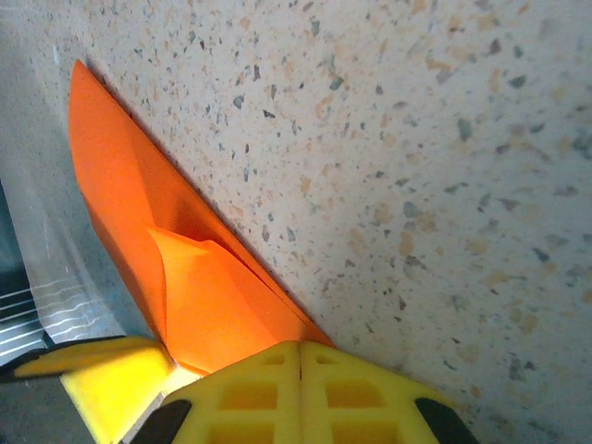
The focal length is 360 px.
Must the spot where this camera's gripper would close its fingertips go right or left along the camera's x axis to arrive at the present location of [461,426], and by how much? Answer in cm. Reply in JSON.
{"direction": "right", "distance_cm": 2.4}

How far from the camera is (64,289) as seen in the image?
1.129 ft

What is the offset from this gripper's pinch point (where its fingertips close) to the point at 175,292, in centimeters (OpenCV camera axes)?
(-4.7, -1.0, 4.1)

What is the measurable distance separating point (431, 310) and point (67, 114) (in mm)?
224

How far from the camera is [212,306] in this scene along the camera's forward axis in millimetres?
120

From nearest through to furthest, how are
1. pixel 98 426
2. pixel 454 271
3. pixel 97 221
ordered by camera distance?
pixel 454 271 → pixel 98 426 → pixel 97 221

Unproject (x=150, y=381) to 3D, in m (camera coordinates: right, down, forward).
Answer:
(-0.064, 0.068, 0.157)

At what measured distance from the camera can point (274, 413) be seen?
59 millimetres

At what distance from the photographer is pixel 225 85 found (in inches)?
3.70

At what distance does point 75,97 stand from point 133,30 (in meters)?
0.07

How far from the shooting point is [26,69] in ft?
0.84

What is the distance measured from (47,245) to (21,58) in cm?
18.1

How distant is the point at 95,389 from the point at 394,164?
148 millimetres

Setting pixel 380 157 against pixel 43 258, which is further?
pixel 43 258

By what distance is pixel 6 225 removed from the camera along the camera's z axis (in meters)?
0.58

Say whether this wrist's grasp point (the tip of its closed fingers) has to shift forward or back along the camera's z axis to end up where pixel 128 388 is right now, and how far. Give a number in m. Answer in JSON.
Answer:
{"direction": "forward", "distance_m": 0.058}

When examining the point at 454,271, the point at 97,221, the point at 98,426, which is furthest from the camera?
the point at 97,221

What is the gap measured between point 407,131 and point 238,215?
2.22 inches

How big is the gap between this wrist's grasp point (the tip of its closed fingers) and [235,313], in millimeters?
28

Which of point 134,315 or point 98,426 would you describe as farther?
point 134,315

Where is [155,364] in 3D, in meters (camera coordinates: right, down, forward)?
(-0.063, 0.062, 0.160)

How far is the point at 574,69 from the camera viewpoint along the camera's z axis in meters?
0.04

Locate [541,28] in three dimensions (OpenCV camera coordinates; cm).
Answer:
(3.1, -2.5, 4.5)

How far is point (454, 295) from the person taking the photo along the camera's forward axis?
0.06 m

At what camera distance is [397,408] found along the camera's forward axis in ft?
0.20

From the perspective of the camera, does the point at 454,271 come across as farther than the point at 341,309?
No

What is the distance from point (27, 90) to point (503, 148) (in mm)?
331
